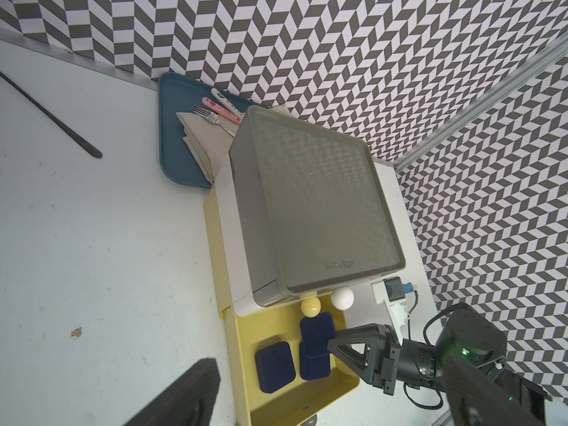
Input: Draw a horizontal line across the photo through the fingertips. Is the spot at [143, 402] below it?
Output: Yes
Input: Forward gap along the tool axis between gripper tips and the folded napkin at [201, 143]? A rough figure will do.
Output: 15 inches
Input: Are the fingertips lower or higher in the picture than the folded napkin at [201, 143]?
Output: Lower
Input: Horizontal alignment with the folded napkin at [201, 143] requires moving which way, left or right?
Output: Left
